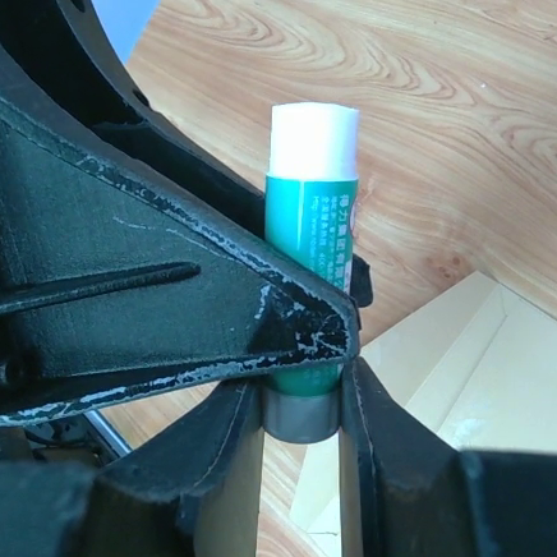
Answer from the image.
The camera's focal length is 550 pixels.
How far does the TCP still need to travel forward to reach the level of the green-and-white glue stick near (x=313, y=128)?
The green-and-white glue stick near (x=313, y=128): 0.011 meters.
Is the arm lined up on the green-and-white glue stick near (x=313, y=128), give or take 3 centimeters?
No.
